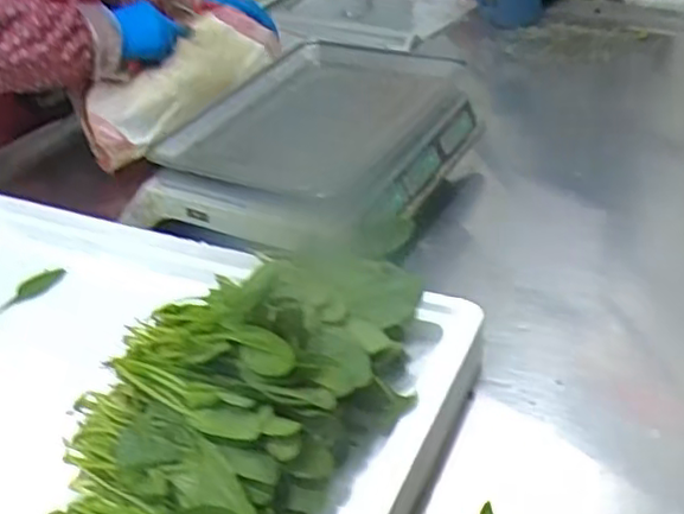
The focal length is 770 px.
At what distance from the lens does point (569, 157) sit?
58.26 inches

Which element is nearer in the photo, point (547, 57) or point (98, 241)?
point (98, 241)

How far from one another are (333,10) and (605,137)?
0.551 metres

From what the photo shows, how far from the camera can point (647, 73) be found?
1.292 meters

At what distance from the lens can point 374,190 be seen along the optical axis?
0.735m

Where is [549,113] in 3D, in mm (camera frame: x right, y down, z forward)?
(376, -260, 1387)

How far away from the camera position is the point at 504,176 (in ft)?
5.064

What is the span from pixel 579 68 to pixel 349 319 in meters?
0.855

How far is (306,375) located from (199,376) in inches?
3.12

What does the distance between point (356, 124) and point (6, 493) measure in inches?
18.91

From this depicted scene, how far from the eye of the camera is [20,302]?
0.756 meters

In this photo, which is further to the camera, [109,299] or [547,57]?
[547,57]

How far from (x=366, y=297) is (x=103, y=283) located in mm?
294

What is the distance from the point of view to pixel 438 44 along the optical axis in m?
1.335

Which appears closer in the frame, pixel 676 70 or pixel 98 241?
pixel 98 241

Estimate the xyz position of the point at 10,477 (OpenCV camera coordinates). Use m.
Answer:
(-0.250, 0.166, 0.577)

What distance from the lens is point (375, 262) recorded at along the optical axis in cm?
64.8

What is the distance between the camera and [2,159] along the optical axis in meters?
0.986

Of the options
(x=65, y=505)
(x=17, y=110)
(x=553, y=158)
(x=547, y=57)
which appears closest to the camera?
(x=65, y=505)

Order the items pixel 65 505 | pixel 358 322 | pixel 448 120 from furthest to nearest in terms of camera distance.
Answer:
pixel 448 120, pixel 358 322, pixel 65 505

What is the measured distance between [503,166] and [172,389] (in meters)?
1.121

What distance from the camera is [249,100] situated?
87.5 cm

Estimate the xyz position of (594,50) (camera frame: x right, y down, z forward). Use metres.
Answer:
(0.404, -0.330, 1.224)
